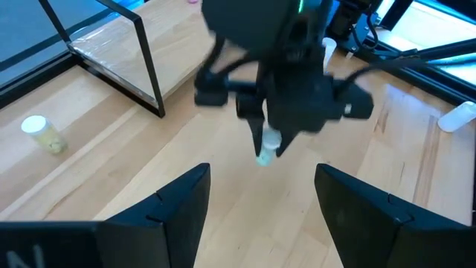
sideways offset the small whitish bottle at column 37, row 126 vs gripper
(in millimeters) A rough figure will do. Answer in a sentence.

The TCP must translate sideways to align with the small whitish bottle at column 37, row 126, by 265 mm left.

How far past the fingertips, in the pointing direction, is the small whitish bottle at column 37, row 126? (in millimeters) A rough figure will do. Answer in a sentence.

Along the tool axis, the small whitish bottle at column 37, row 126 sits beyond the tool tip by 187 mm.

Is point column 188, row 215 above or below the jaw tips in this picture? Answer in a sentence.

Point column 188, row 215 appears below the jaw tips in the picture.

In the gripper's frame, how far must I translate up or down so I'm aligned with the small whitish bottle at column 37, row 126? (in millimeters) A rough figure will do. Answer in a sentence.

For the arm to point straight at the small whitish bottle at column 37, row 126, its up/down shift in gripper coordinates is 36 mm down.

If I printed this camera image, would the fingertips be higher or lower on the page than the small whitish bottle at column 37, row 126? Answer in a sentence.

In the camera image, the fingertips appear lower than the small whitish bottle at column 37, row 126.

